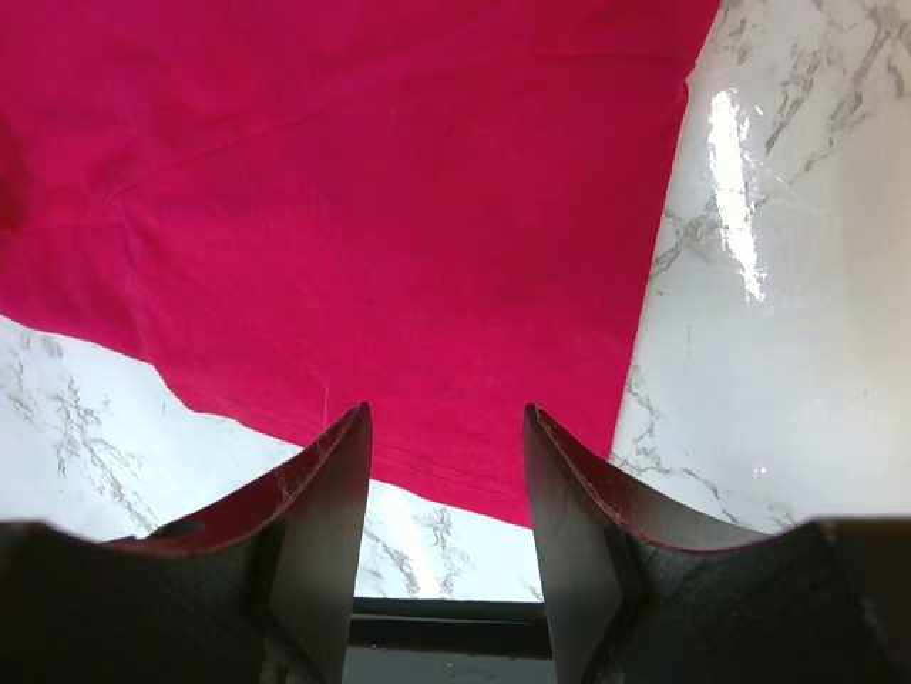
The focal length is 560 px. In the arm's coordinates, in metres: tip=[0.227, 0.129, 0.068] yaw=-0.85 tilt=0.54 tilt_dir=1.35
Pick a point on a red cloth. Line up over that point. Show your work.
Red cloth: at (315, 207)
Spot straight below the gripper: (499, 336)
Offset right in the picture ~ -0.065 m
Offset up in the picture ~ 0.043 m
Picture right, in the arm's axes = (cos(yaw), sin(yaw)) = (cos(-0.85), sin(-0.85)) = (0.660, -0.751)
Picture up, in the arm's axes = (-sin(yaw), cos(yaw)) = (0.751, 0.660)
Move = offset right * picture right + offset up * picture up = -0.065 * (0.660, -0.751) + 0.043 * (0.751, 0.660) = (-0.011, 0.077) m
Goal = tip + move = (0.227, 0.129) + (-0.011, 0.077) = (0.216, 0.206) m
Length of the move = sqrt((-0.011)**2 + 0.077**2) = 0.078 m
Lined up already (within 0.02 m)? 0.078 >= 0.02, so no
